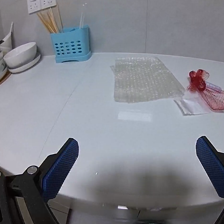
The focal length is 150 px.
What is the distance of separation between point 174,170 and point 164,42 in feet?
1.59

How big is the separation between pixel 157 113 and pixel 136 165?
0.447 ft

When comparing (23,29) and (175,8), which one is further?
(23,29)

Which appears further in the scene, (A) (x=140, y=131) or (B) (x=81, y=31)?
(B) (x=81, y=31)

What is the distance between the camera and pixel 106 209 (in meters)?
0.20

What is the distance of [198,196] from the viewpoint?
17.4cm

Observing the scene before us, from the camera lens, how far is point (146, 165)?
0.760 ft

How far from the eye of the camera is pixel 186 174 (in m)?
0.21

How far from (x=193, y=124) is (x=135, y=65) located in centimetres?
29.9

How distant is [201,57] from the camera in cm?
50.5

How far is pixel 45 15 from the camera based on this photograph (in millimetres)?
500

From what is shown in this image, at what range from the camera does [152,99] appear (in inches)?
13.76

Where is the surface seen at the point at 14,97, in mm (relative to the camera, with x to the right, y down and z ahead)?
(-342, -40, 423)

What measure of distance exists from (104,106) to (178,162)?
0.682 feet

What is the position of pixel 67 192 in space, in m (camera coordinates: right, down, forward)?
(-0.079, 0.133, 0.209)

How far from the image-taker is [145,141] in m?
0.27

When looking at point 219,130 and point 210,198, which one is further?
point 219,130
